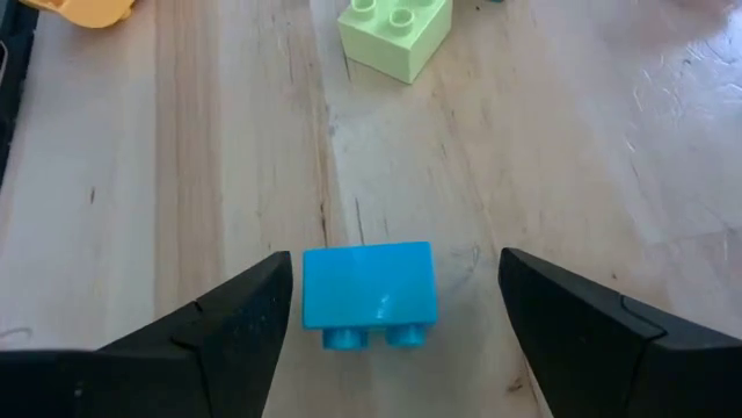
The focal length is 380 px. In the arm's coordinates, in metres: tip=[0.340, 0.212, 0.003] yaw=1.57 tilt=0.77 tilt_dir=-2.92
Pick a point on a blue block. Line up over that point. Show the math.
Blue block: at (369, 294)
Where the gripper would land: (405, 272)
Error right in the picture ~ -0.007 m
Error up in the picture ~ -0.009 m
Picture right, in the arm's axes = (cos(yaw), sin(yaw)) = (cos(1.57), sin(1.57)) = (0.001, 1.000)
Picture up, in the arm's axes = (-sin(yaw), cos(yaw)) = (-1.000, 0.001)
Move = error right * picture right + error up * picture up = -0.007 * (0.001, 1.000) + (-0.009) * (-1.000, 0.001) = (0.009, -0.007) m
Goal = tip + move = (0.340, 0.212) + (0.009, -0.007) = (0.349, 0.205) m
Distance to move = sqrt(0.009**2 + (-0.007)**2) = 0.011 m
Lined up already (within 0.02 m)? 0.011 < 0.02, so yes
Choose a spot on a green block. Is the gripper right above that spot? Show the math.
Green block: at (394, 29)
Where the gripper would land: (405, 272)
Error right in the picture ~ 0.000 m
Error up in the picture ~ 0.083 m
Picture right, in the arm's axes = (cos(yaw), sin(yaw)) = (cos(1.57), sin(1.57)) = (0.001, 1.000)
Picture up, in the arm's axes = (-sin(yaw), cos(yaw)) = (-1.000, 0.001)
Move = error right * picture right + error up * picture up = 0.000 * (0.001, 1.000) + 0.083 * (-1.000, 0.001) = (-0.083, 0.000) m
Goal = tip + move = (0.340, 0.212) + (-0.083, 0.000) = (0.257, 0.212) m
Distance to move = sqrt((-0.083)**2 + 0.000**2) = 0.083 m
Lined up (within 0.02 m)? 0.083 >= 0.02, so no
